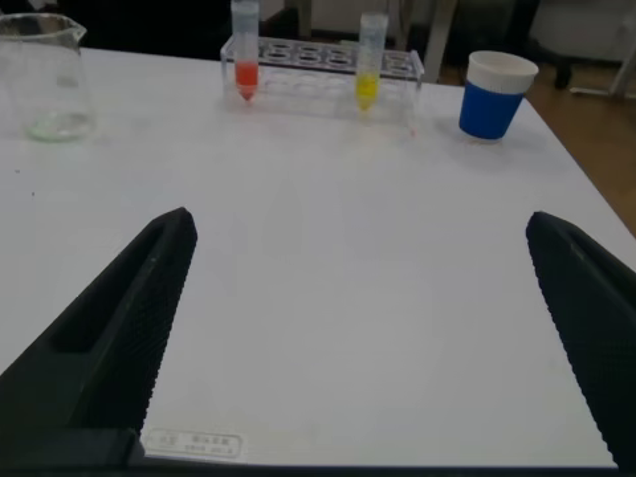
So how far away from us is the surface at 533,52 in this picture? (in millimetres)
2791 mm.

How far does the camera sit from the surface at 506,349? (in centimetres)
29.5 cm.

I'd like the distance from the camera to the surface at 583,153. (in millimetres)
2080 mm.

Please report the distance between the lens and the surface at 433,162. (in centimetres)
48.3 cm.

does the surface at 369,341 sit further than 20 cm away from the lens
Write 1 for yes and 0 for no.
1

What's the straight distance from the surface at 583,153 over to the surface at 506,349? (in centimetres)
219.8 cm.

